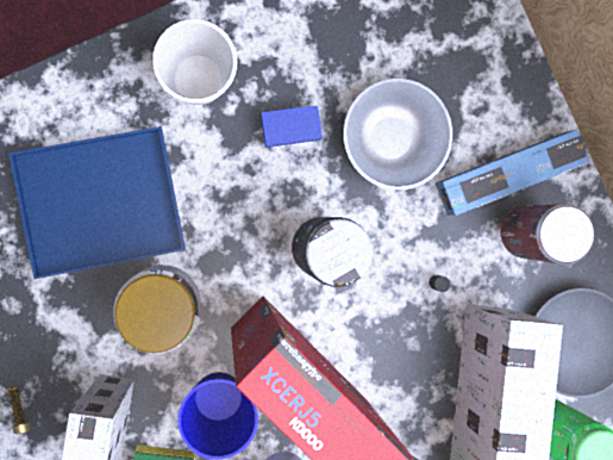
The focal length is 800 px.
> How far from the can at (x=548, y=232) is the spot at pixel (x=144, y=129)?
a) 97.5 cm b) 203.6 cm c) 46.7 cm
c
> Let me know the depth of the jar at (x=586, y=447).
a) 34.0 cm b) 21.5 cm c) 53.7 cm d) 84.9 cm
d
> Find the distance between the block at (x=291, y=126) and the camera.
a) 93.1 cm b) 158.2 cm c) 54.8 cm
a
> Range to the tray at (x=97, y=201)?
a) 25.7 cm b) 13.5 cm c) 49.0 cm d) 93.5 cm
d
> What depth would a depth sensor at the camera report for the spot at pixel (x=487, y=197)?
a) 95.2 cm b) 40.3 cm c) 62.0 cm d) 146.2 cm
a
> Quick one: depth of the spot at pixel (x=299, y=281)?
a) 25.8 cm b) 96.5 cm c) 49.9 cm
b
